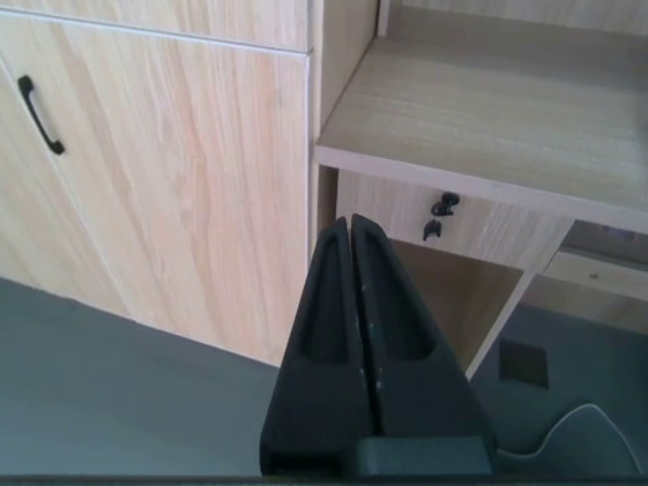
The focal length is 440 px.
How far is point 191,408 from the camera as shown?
3.012ft

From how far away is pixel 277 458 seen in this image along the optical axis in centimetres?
6.2

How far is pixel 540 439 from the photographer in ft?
3.121

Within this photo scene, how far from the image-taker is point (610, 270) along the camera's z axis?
55.3 centimetres

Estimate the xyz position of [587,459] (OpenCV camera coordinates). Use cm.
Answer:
(55.3, 45.3, 93.0)

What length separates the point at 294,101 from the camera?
1.594ft

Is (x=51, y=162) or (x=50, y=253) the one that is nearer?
(x=51, y=162)

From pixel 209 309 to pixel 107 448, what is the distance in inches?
13.85

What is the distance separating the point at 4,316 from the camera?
1036 mm

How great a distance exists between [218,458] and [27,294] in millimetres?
641

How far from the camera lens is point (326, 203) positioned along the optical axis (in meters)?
0.618

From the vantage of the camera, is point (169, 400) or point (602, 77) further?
point (169, 400)

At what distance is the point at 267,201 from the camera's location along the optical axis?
0.604m

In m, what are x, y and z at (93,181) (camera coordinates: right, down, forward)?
(-0.349, -0.094, 0.667)

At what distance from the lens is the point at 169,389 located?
94.1 centimetres

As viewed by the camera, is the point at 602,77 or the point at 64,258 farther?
the point at 64,258

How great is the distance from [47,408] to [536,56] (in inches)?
44.13

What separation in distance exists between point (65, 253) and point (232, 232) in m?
0.413

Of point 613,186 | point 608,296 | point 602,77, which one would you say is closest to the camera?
point 613,186

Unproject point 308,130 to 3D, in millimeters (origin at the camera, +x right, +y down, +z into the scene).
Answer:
(-15, -129, 510)

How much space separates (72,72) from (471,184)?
49.5 centimetres

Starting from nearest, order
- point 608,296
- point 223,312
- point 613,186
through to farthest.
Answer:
point 613,186 → point 223,312 → point 608,296

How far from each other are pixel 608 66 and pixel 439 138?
329 mm
